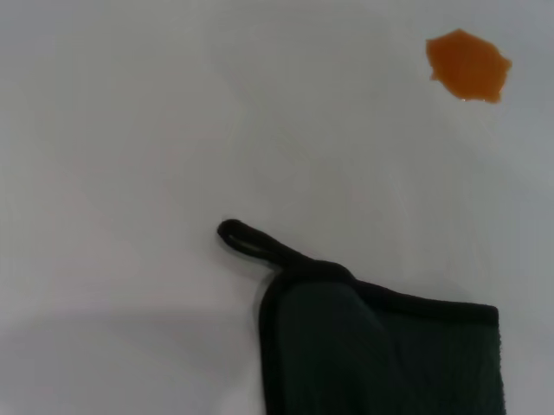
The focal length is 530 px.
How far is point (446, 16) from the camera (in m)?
0.31
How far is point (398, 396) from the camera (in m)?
0.21
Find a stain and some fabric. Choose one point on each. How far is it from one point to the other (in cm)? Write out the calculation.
Stain: pixel (468, 64), depth ≈ 30.1 cm
Fabric: pixel (352, 346), depth ≈ 21.9 cm
Difference in the image plane ≈ 15.9 cm
Depth difference = 30.1 - 21.9 = 8.2 cm
Distance = sqrt(difference in the image plane^2 + depth difference^2) = sqrt(15.9^2 + 8.2^2) = 17.9 cm
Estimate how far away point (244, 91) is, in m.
0.28
